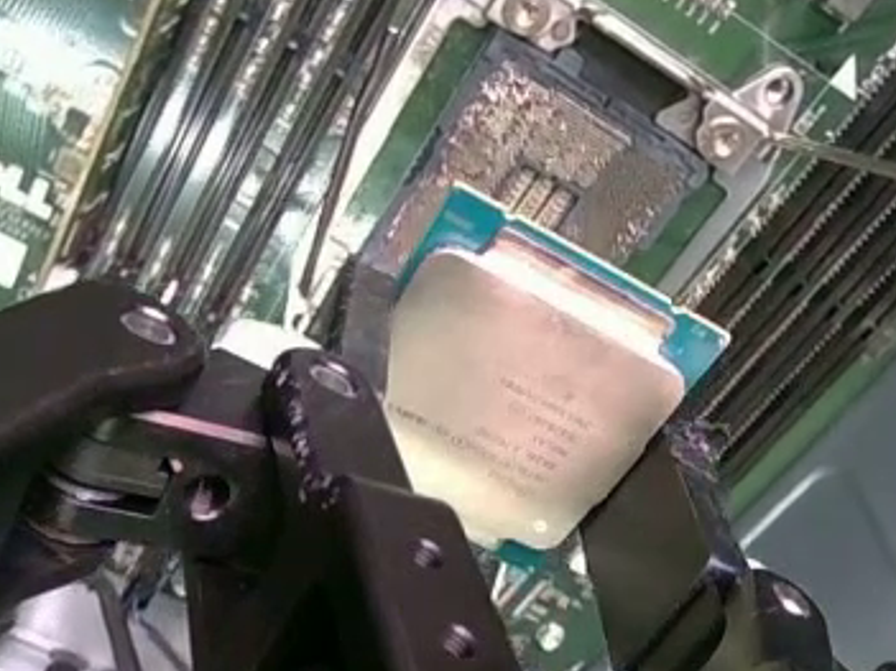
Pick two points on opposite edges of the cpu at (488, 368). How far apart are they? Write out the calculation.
Physical size ≈ 4.2 cm
Endpoints: (391, 311), (637, 456)
Size in pixels = sqrt((637 - 391)^2 + (456 - 311)^2) = 286 px
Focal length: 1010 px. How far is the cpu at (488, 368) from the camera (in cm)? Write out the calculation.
Distance = focal length * physical size / size in pixels = 1010 * 4.2 / 286 = 14.8 cm
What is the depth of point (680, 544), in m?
0.134
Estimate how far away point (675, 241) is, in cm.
21.3
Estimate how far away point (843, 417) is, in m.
0.237
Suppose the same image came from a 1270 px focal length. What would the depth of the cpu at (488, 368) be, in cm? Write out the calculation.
Distance = focal length * physical size / size in pixels = 1270 * 4.2 / 286 = 18.7 cm
